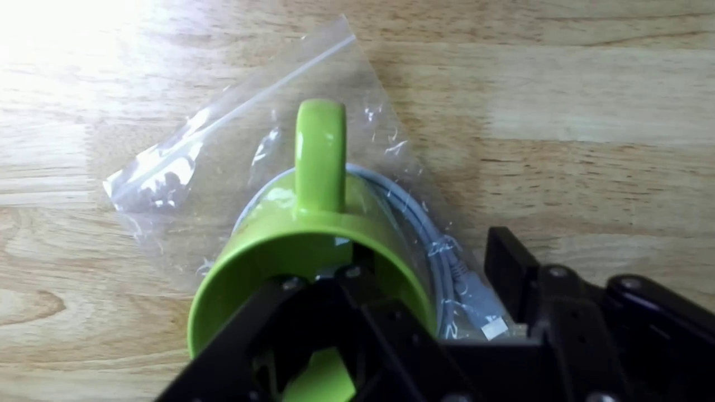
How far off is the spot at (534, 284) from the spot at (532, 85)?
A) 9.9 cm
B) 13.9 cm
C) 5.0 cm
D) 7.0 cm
B

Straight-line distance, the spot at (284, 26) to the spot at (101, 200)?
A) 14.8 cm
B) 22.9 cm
A

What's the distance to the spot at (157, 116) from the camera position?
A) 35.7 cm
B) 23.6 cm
B

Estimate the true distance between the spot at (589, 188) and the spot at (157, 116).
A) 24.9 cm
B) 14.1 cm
A

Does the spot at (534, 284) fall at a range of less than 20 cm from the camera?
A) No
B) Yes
B

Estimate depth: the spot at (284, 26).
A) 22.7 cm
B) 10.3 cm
A

